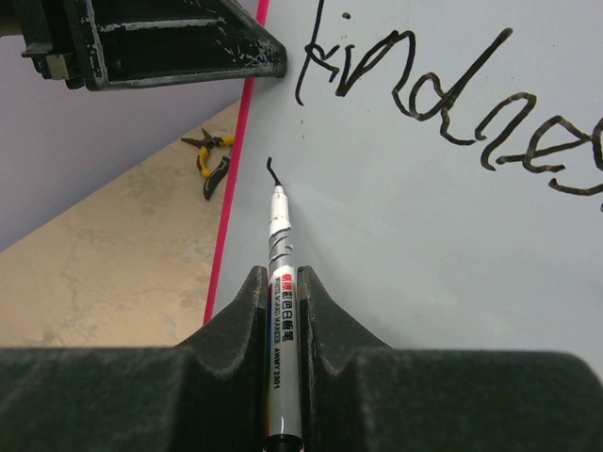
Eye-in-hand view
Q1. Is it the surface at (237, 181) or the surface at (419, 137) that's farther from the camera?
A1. I'd go with the surface at (237, 181).

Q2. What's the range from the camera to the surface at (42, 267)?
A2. Maybe 52.8 cm.

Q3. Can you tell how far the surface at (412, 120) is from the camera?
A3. Approximately 16.3 cm.

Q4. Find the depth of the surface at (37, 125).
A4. Maybe 55.5 cm.

